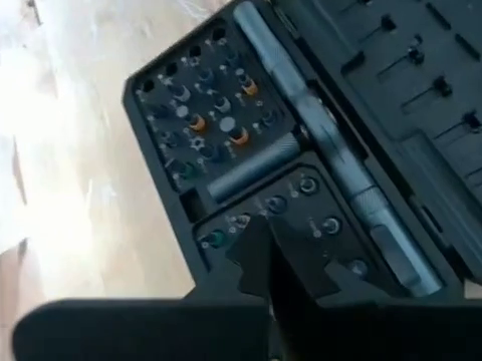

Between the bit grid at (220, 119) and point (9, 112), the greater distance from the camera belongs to point (9, 112).
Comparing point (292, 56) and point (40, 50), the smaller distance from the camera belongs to point (292, 56).
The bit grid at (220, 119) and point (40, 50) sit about 17.9 cm from each other.
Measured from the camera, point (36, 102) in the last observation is 23.2 cm away.
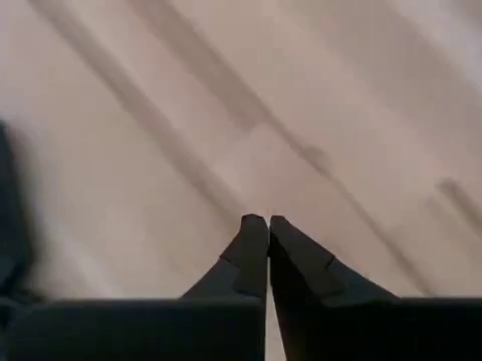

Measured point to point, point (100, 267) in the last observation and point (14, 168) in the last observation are 7.0 cm apart.
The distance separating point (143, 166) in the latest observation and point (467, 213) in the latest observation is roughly 16.0 cm.
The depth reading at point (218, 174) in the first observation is 15.0 cm.
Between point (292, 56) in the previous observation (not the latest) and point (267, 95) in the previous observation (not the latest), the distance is 2.2 cm.
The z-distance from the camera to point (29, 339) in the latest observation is 3.5 cm.
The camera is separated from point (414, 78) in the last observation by 16.2 cm.
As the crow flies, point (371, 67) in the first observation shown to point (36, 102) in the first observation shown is 22.3 cm.
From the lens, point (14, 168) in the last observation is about 17.1 cm away.
